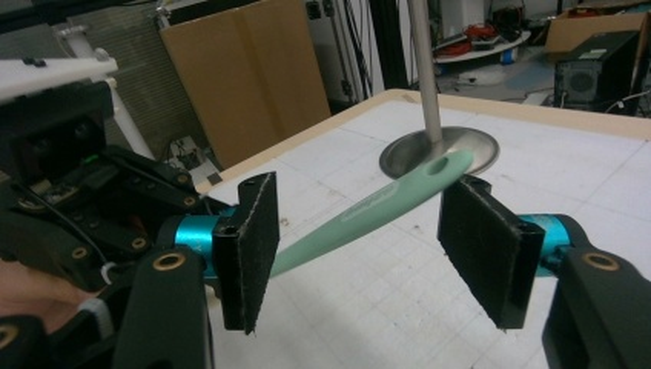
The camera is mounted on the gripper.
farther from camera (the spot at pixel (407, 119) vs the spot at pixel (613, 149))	The spot at pixel (407, 119)
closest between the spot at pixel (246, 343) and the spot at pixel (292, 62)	The spot at pixel (246, 343)
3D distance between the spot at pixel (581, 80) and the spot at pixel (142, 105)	106.1 inches
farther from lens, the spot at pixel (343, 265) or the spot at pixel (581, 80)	The spot at pixel (581, 80)
